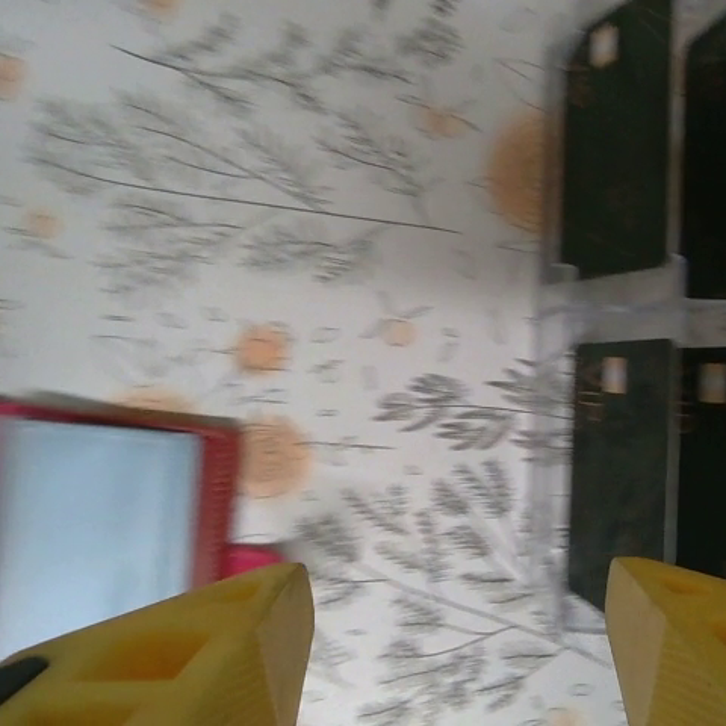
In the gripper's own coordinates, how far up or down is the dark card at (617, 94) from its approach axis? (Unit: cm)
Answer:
up by 7.0
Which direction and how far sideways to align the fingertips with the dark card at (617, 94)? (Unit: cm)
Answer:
right by 5.0
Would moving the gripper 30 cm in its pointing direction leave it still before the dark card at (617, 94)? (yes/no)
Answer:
no
